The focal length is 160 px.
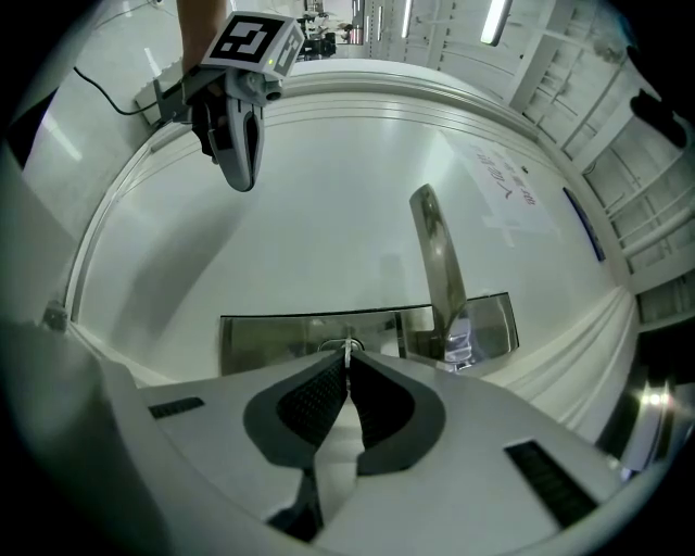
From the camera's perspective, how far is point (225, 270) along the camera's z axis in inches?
6.81

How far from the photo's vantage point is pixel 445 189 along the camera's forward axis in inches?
8.73

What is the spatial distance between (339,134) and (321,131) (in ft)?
0.129

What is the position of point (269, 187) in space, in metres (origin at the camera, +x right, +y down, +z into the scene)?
(-0.121, -0.132, 0.218)

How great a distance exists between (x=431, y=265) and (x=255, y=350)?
0.172m

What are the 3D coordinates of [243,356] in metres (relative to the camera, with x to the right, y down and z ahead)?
(-0.105, 0.082, 0.136)

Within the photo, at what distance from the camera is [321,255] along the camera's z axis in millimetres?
180

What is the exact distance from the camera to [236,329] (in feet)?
0.480

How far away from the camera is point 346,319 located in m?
0.149

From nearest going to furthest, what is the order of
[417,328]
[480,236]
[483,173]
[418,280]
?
[417,328]
[418,280]
[480,236]
[483,173]

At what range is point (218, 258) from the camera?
0.178m

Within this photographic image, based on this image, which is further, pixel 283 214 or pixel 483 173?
pixel 483 173

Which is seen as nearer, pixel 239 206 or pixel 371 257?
pixel 371 257

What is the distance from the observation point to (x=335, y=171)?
0.229 meters

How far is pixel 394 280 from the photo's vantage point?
171mm

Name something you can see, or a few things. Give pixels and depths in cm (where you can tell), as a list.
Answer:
- lock plate (277, 340): 14.2 cm
- key (348, 344)
- lever handle (437, 255): 10.7 cm

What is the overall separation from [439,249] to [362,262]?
0.087 m
